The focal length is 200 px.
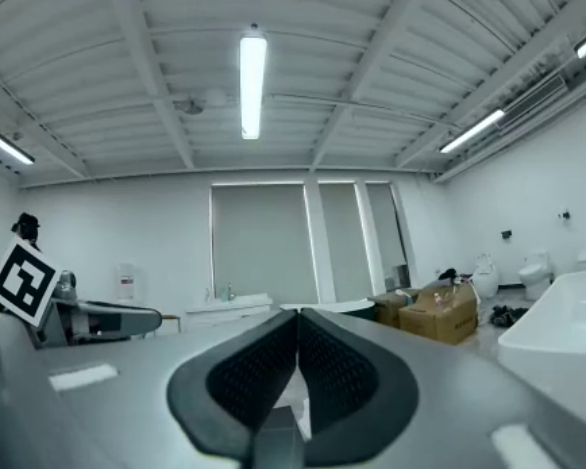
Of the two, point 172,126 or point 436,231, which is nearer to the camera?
point 172,126

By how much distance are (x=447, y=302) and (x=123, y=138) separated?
13.722ft

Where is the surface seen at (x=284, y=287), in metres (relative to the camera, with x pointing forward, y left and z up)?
(2.979, 0.130, -0.772)

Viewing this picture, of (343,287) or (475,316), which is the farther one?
(343,287)

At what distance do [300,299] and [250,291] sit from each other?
2.414 feet

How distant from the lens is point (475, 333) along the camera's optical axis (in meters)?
1.739

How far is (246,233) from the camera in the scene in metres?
2.992

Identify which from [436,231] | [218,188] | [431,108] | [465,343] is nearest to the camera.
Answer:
[465,343]

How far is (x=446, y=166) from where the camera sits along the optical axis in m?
3.413

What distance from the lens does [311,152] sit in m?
2.998

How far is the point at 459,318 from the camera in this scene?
173.4 cm

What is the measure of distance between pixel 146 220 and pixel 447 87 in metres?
4.370

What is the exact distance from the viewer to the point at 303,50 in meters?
1.304

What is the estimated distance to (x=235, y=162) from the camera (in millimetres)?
2798

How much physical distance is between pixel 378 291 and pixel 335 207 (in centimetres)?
153.7

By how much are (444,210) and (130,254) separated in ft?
18.458

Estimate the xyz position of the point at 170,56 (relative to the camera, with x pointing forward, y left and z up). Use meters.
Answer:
(1.147, 1.015, 1.404)

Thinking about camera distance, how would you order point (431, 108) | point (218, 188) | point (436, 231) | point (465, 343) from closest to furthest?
point (465, 343) < point (431, 108) < point (218, 188) < point (436, 231)

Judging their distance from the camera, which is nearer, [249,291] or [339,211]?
[249,291]

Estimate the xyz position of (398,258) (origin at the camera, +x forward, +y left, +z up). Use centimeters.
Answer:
(340.5, -187.9, -46.4)

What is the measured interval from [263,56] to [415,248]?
11.620ft

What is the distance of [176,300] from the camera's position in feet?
8.457

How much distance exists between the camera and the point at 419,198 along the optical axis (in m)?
3.511
